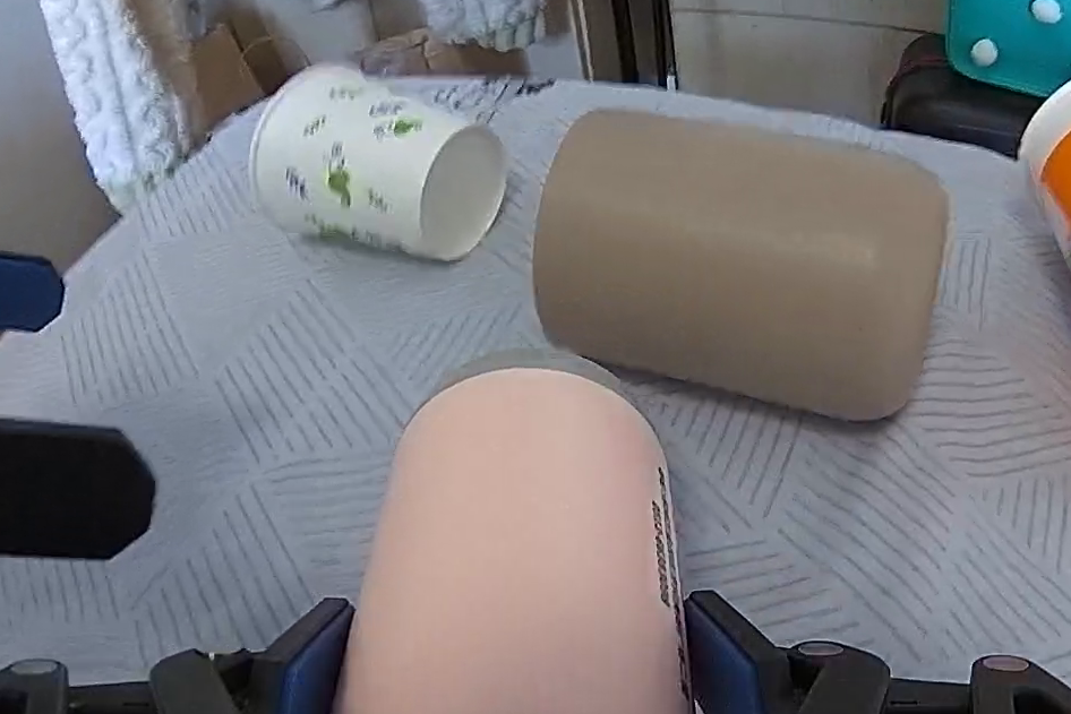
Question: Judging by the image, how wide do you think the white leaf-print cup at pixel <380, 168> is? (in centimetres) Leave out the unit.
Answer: 5.9

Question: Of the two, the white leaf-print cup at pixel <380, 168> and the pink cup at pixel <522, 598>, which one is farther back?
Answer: white leaf-print cup

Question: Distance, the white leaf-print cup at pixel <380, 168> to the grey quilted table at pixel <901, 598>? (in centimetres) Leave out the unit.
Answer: 21.4

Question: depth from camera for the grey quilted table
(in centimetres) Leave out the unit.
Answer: 19.0

